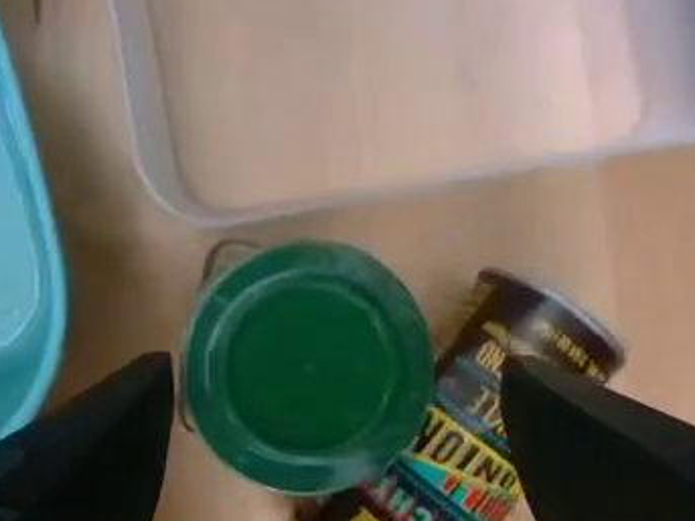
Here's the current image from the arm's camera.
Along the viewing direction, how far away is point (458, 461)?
0.181m.
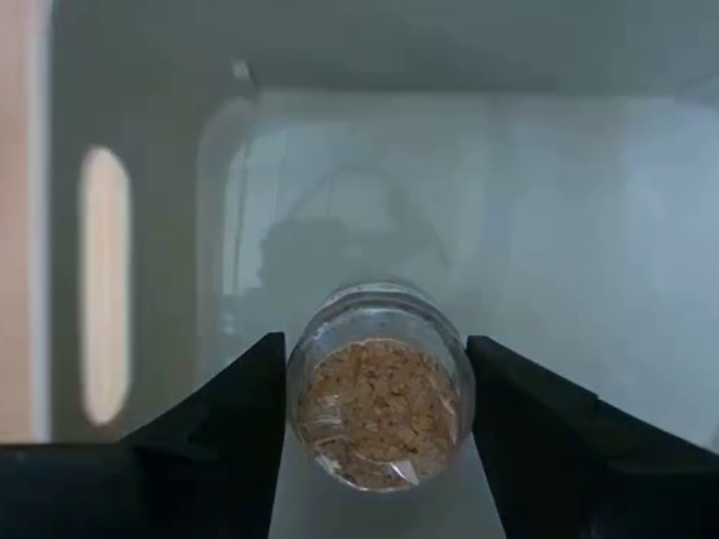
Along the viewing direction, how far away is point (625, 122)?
0.167m.
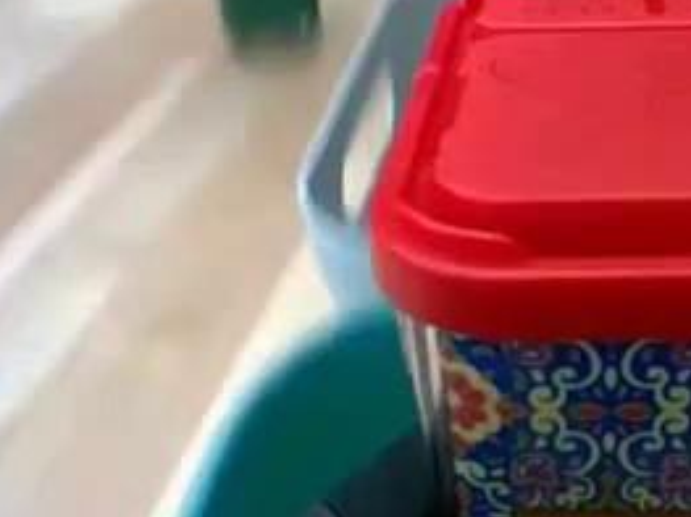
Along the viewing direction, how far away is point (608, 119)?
0.062m.
